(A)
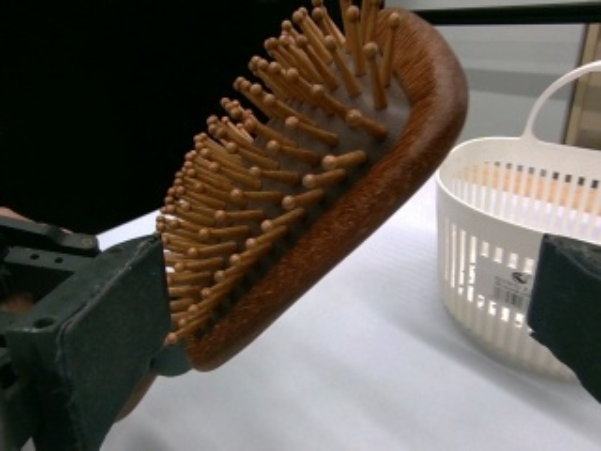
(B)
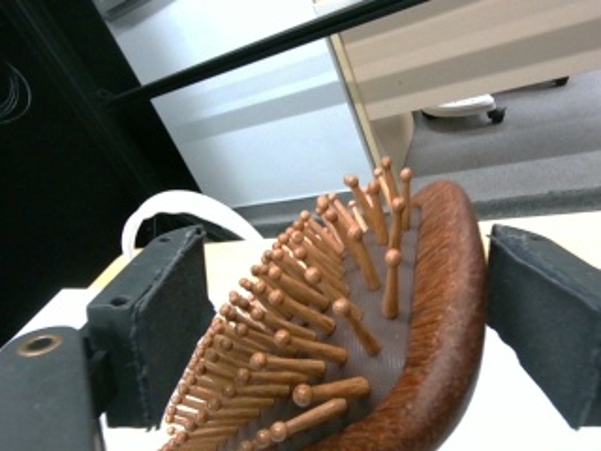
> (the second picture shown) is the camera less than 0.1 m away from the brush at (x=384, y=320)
yes
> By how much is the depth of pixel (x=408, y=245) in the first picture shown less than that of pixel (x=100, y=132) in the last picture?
0.952 m
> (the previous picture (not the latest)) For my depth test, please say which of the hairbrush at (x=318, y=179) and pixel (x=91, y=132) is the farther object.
pixel (x=91, y=132)
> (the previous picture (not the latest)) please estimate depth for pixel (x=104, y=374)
0.069 m
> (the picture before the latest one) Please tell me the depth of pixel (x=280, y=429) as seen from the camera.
0.234 m
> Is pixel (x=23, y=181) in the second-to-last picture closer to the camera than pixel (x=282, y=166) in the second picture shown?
yes
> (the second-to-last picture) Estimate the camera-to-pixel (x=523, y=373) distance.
0.242 m
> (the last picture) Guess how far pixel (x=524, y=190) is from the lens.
1.239 m
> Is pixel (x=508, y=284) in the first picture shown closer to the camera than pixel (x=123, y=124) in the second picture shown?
yes
